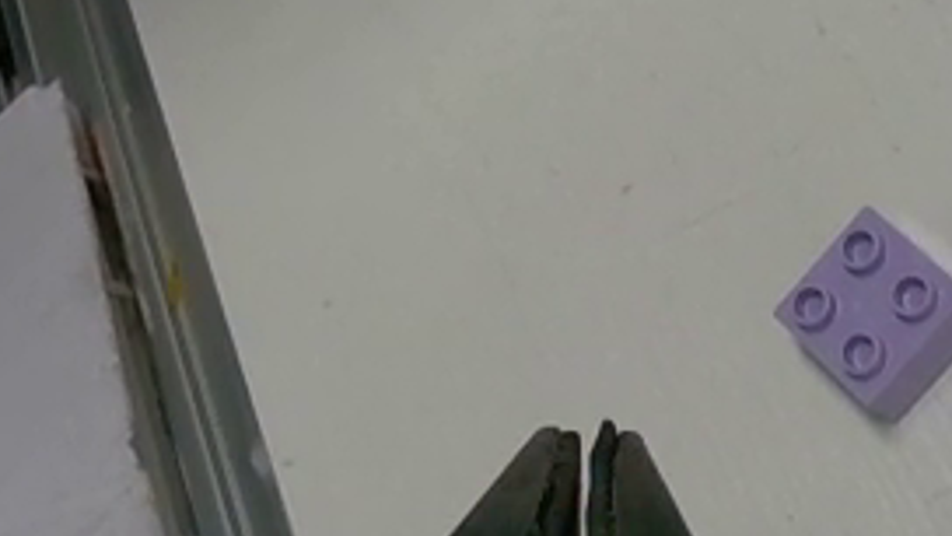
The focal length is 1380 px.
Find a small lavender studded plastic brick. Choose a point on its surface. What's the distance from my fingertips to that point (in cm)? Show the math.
Where the fingertips would meet: at (586, 464), depth ≈ 14.9 cm
Small lavender studded plastic brick: at (880, 317), depth ≈ 28.7 cm
Ahead = object depth − fingertip depth = 28.7 − 14.9 = 13.8 cm
Right of the fingertips ≈ 5.5 cm
Down from the fingertips ≈ -1.5 cm
Distance = √(ahead² + right² + down²) = √(13.8² + 5.5² + (-1.5)²) = 14.9 cm
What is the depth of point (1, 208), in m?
0.483
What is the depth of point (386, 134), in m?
0.398
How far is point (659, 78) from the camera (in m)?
0.353
